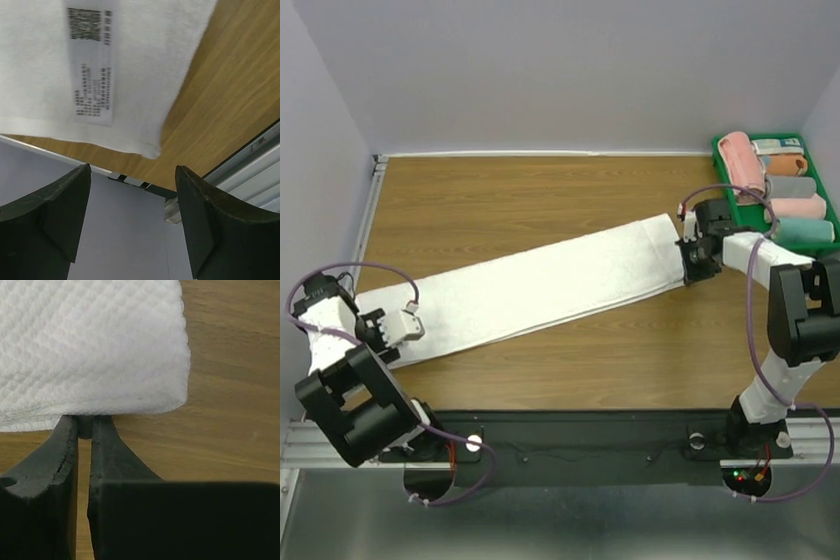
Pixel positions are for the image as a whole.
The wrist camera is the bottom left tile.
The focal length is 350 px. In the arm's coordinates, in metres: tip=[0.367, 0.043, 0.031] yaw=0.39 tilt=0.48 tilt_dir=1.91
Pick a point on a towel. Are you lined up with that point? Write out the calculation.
Towel: pixel (38, 291)
Spot straight below the gripper: (88, 416)
Error right in the picture ≈ -0.015 m
Error up in the picture ≈ 0.056 m
Picture right, in the arm's axes = (cos(yaw), sin(yaw)) = (cos(0.39), sin(0.39)) = (0.925, 0.380)
Picture up, in the arm's axes = (-sin(yaw), cos(yaw)) = (-0.380, 0.925)
Move = error right × picture right + error up × picture up = -0.015 × (0.925, 0.380) + 0.056 × (-0.380, 0.925) = (-0.035, 0.046) m
Target = tip + move = (0.367, 0.043) + (-0.035, 0.046) = (0.332, 0.089) m
Length of the move = √((-0.035)² + 0.046²) = 0.058 m
Lined up (within 0.02 m)? 0.058 ≥ 0.02, so no
